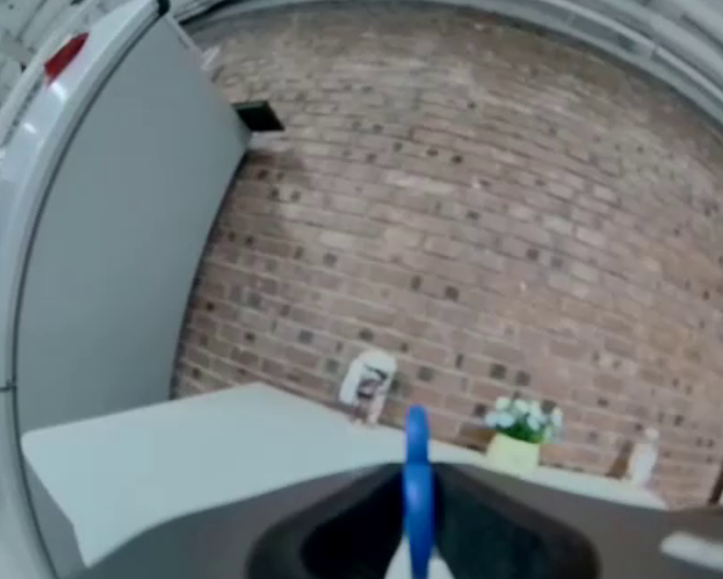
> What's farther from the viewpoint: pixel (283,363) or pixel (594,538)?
Pixel (283,363) is further away.
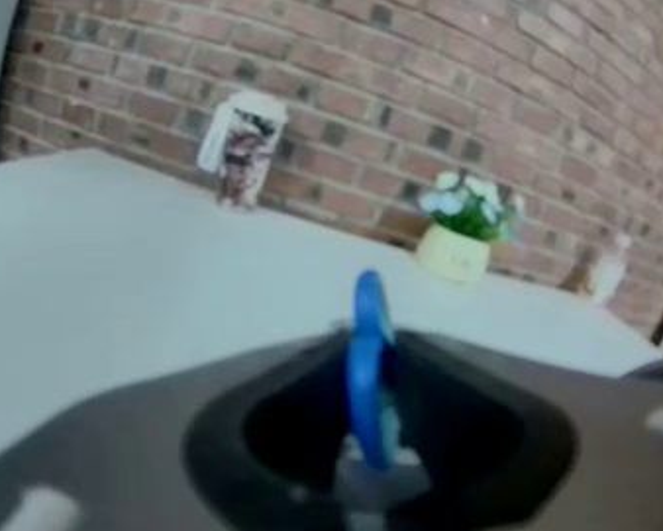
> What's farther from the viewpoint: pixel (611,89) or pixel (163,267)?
Pixel (611,89) is further away.
